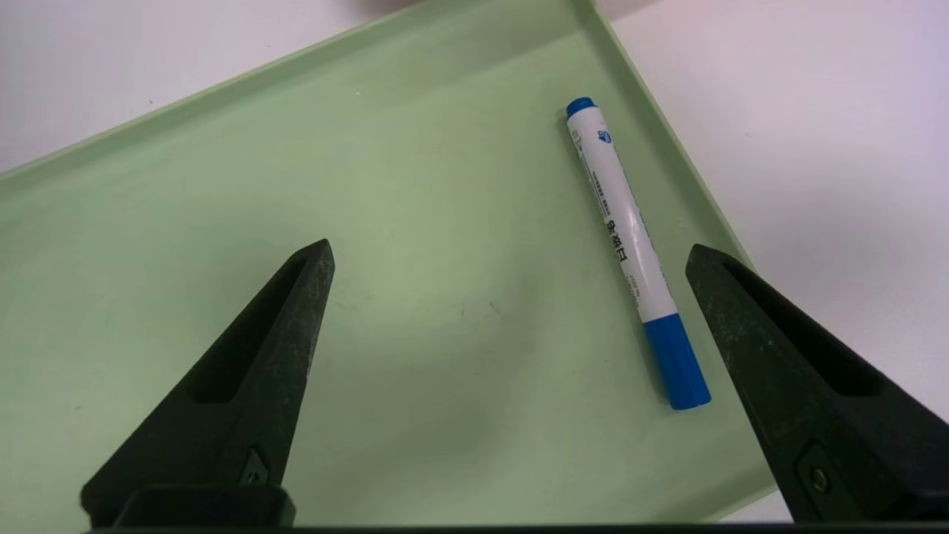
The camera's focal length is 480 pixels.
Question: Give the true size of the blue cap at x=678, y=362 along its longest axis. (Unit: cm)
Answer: 3.8 cm.

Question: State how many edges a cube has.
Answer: 12 edges

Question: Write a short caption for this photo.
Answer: Gripper above a marker in a green tray

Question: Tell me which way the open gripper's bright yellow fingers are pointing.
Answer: The fingers are black, not yellow; they point upward in the image.

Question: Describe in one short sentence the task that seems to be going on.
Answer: The gripper seems to be getting ready to pick up a marker from the tray, or has just put it down.

